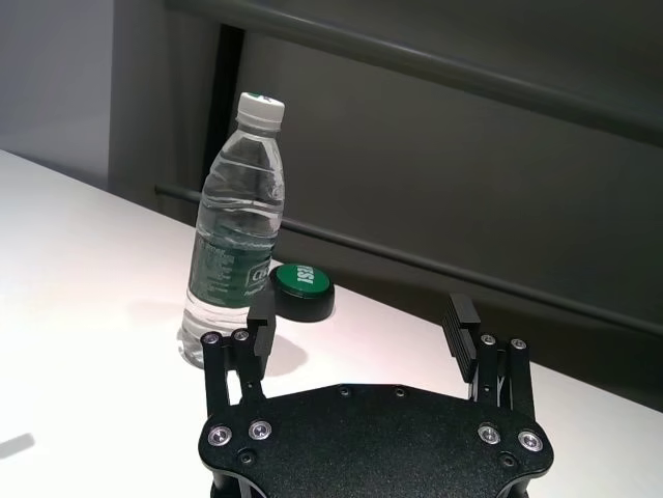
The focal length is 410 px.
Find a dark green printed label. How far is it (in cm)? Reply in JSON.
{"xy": [226, 275], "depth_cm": 29.6}
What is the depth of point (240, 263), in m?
0.296
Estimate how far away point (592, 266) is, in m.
0.965
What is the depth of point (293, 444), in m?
0.098
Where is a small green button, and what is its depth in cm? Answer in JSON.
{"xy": [305, 280], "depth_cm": 45.8}
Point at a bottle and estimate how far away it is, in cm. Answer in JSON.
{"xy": [240, 210], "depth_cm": 27.8}
